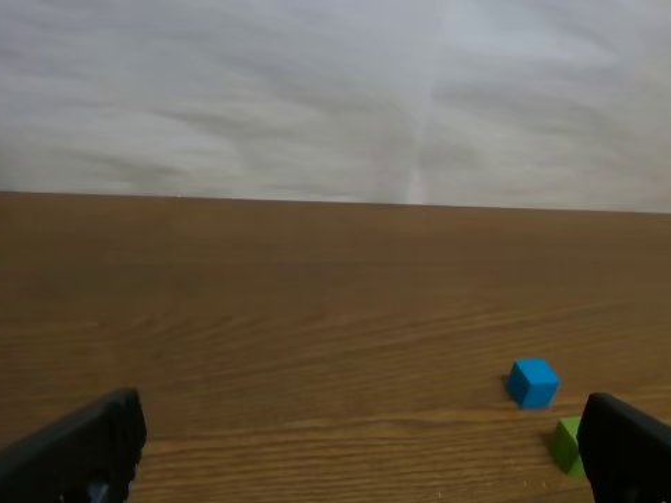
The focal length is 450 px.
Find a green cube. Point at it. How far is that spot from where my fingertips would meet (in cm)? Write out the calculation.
Where the fingertips would meet: at (357, 420), depth: about 9.6 cm
Green cube: at (564, 445), depth: about 31.0 cm
Ahead = object depth - fingertip depth = 31.0 - 9.6 = 21.4 cm
Right of the fingertips: about 14.3 cm
Down from the fingertips: about 9.7 cm
Straight-line distance = sqrt(ahead^2 + right^2 + down^2) = sqrt(21.4^2 + 14.3^2 + 9.7^2) = 27.5 cm
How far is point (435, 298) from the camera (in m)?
0.476
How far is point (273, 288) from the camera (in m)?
0.453
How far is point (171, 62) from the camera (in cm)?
52.9
